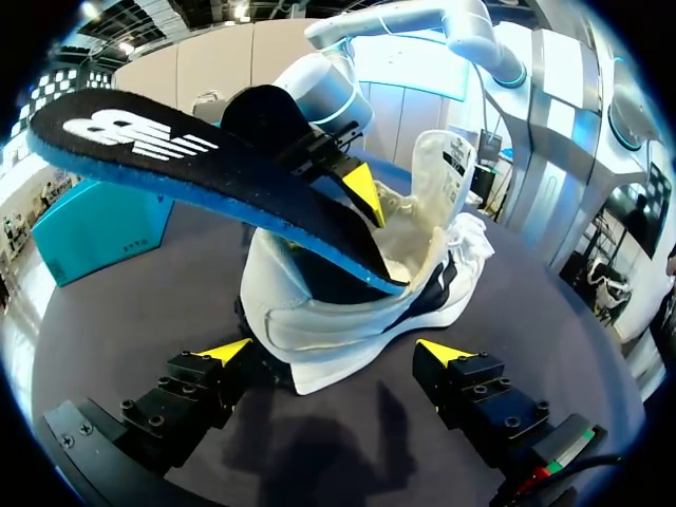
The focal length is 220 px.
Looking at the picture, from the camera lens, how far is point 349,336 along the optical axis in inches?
5.24

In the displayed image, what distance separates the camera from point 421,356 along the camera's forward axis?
10.0cm

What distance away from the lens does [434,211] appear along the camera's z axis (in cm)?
17.4

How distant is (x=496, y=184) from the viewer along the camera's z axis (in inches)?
81.65

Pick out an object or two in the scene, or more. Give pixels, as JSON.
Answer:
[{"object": "tongue", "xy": [444, 170]}]

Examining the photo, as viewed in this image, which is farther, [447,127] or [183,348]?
[447,127]

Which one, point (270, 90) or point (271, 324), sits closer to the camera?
point (271, 324)

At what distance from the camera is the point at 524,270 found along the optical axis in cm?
28.4

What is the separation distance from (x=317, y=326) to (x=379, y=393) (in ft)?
0.30

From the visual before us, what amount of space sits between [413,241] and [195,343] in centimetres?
22.6

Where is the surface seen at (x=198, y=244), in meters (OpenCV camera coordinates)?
(-0.206, -0.022, 0.288)

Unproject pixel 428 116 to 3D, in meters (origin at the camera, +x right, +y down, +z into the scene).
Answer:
(1.122, -1.733, 2.151)

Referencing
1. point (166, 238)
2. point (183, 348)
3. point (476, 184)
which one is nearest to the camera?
point (183, 348)

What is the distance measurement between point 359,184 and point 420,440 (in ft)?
0.65

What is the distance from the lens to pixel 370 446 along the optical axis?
4.68 inches

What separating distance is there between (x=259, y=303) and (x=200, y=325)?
5.08 inches

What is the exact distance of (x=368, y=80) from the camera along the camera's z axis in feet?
4.65

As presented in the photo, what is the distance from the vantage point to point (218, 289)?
227 mm
